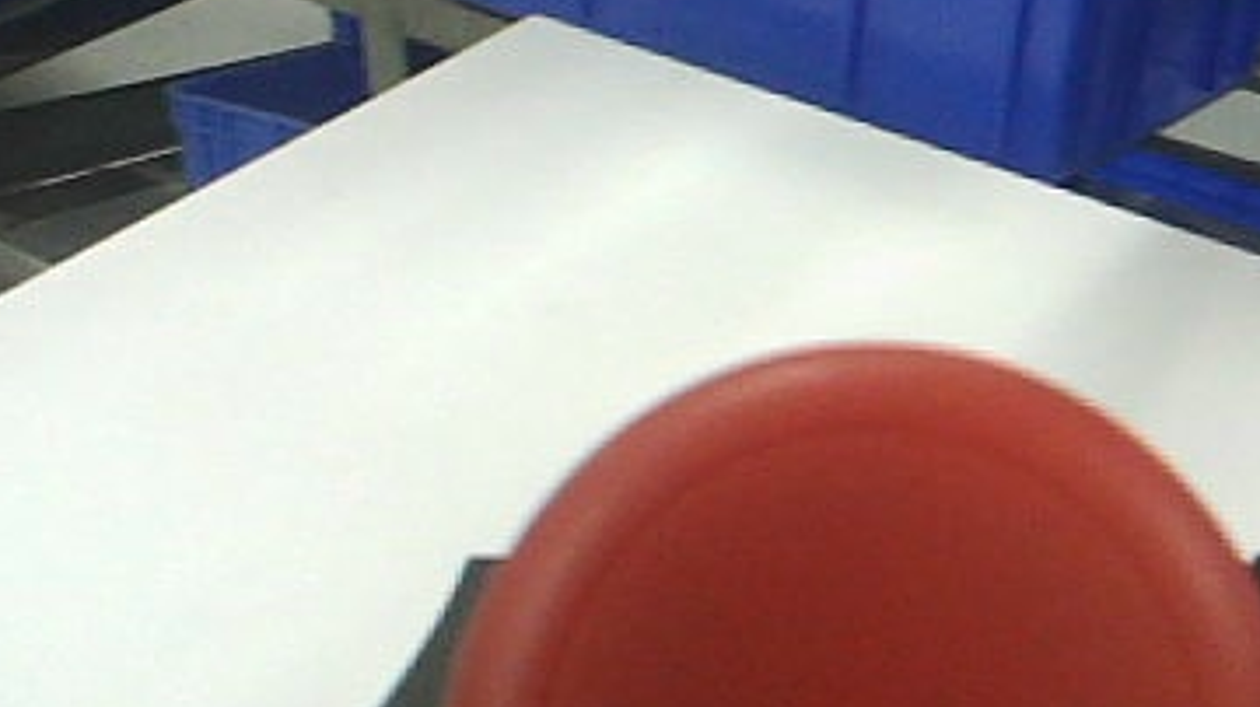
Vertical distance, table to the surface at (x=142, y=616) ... 0.0cm.
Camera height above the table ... 42.9cm.
